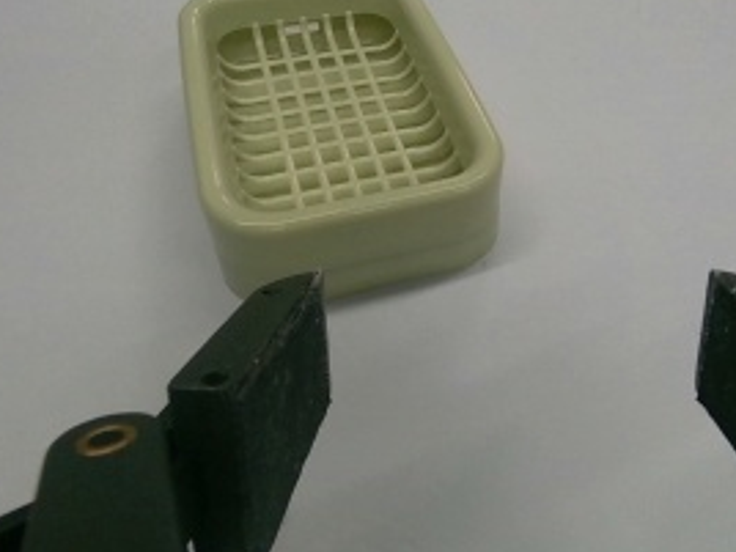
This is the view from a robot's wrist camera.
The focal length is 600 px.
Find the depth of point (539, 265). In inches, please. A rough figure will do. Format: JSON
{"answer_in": 7}
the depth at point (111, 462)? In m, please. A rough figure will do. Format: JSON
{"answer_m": 0.07}
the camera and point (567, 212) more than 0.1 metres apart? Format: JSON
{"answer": true}
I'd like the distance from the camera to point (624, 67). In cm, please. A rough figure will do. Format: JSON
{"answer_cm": 24}
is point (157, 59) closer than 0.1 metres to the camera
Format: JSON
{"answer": false}
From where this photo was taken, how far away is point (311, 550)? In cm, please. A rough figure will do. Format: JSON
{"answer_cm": 14}
